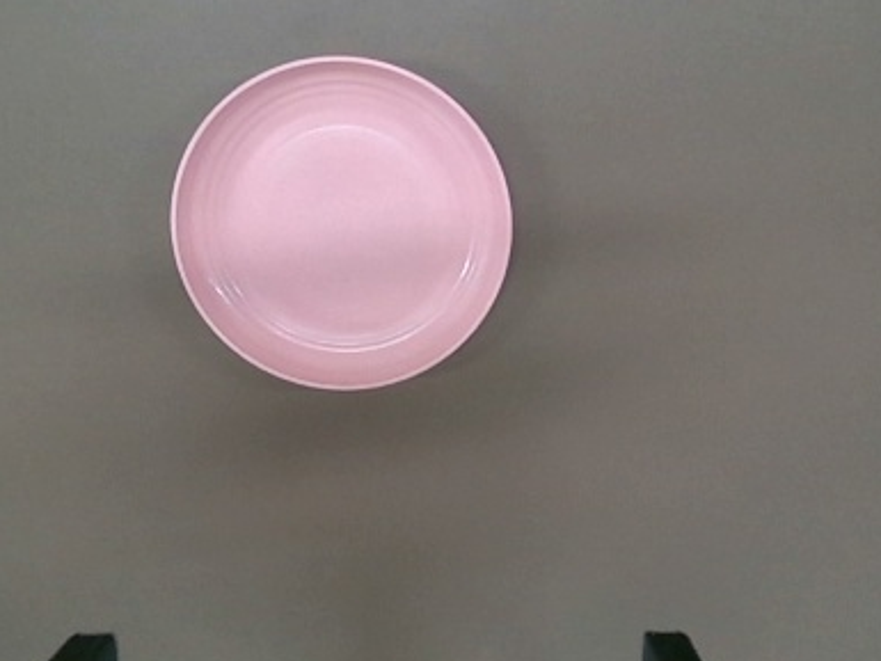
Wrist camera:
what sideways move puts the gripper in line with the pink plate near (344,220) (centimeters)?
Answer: left by 4.8
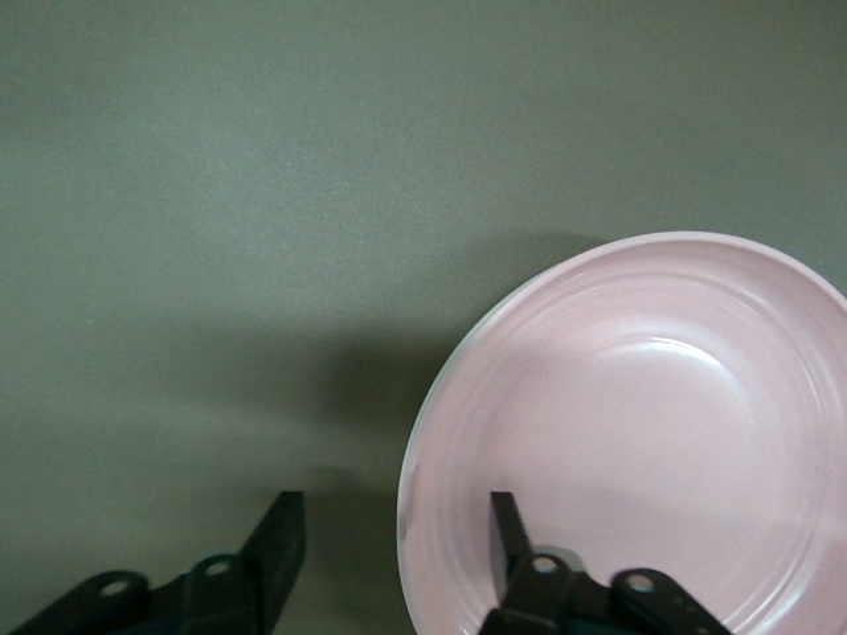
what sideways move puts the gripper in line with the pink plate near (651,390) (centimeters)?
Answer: right by 9.9
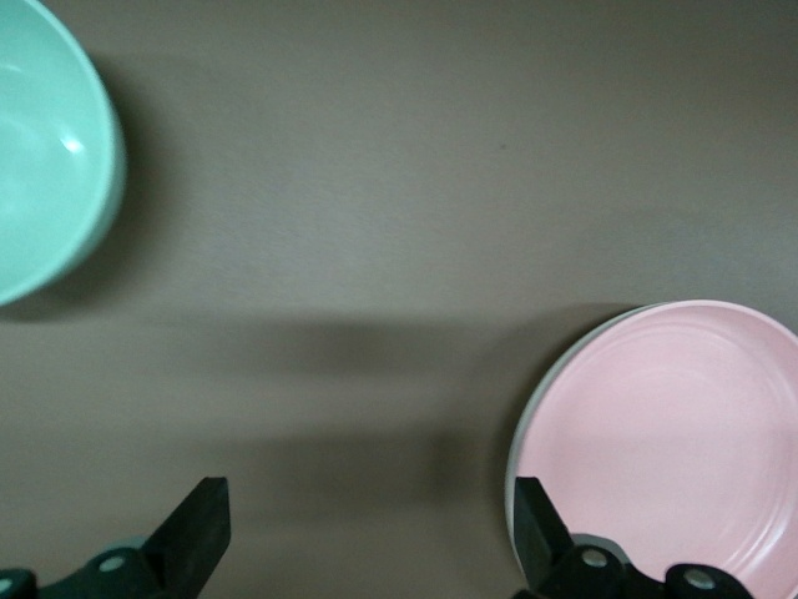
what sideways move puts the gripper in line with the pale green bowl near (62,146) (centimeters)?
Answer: left by 14.6
